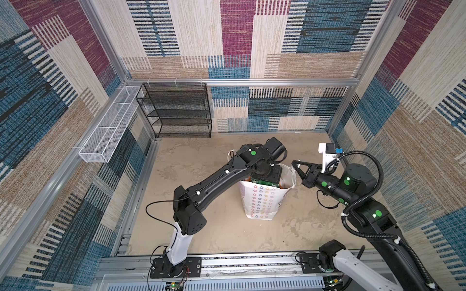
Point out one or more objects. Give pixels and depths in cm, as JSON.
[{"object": "black wire shelf rack", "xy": [173, 109], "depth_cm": 112.6}, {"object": "white wire mesh basket", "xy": [100, 147], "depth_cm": 71.2}]
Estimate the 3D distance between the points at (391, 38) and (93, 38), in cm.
124.9
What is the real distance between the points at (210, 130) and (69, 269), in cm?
85.3
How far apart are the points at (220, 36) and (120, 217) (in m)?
0.974
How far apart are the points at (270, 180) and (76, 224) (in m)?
0.710
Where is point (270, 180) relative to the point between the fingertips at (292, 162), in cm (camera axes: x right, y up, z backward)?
-6.8, -6.7, -3.2
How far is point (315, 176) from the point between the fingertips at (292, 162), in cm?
11.1
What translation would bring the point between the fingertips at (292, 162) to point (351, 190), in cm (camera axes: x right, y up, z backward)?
10.3, -6.5, 16.0
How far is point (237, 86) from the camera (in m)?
1.029
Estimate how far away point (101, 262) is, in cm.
77.0
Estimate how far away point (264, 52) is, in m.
0.878
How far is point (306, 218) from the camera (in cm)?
87.9
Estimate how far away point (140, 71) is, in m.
0.931
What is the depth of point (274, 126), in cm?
126.1
